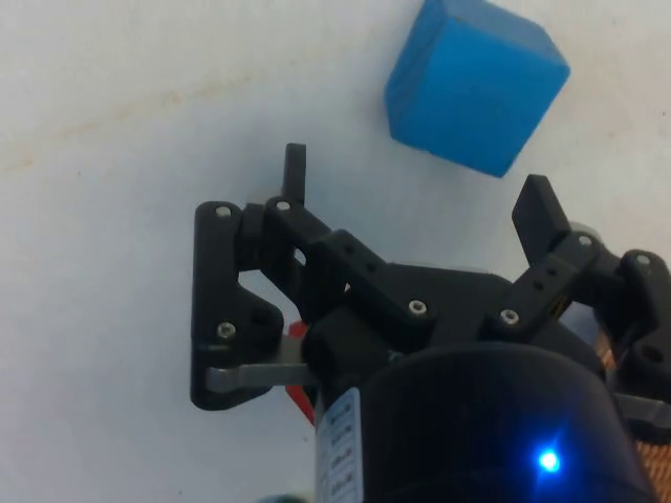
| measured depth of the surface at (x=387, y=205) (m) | 0.32 |
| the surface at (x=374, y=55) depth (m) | 0.28 |
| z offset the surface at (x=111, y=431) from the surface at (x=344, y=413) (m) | 0.31 |
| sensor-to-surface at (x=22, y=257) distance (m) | 0.34 |
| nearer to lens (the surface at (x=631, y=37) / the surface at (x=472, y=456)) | surface at (x=472, y=456) |
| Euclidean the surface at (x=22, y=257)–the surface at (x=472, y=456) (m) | 0.31 |
